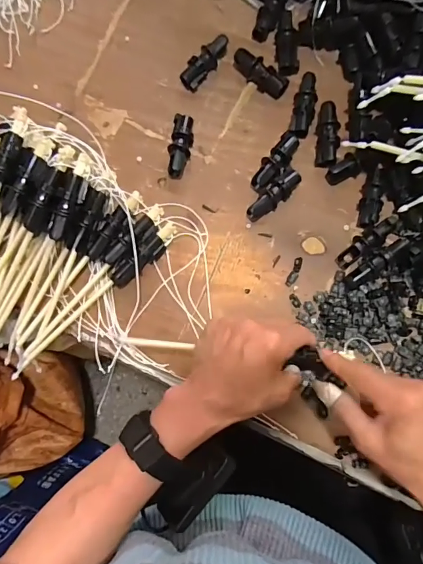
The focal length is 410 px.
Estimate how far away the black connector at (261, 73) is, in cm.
46.2
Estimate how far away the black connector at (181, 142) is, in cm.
45.4
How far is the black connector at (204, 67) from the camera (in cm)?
46.7
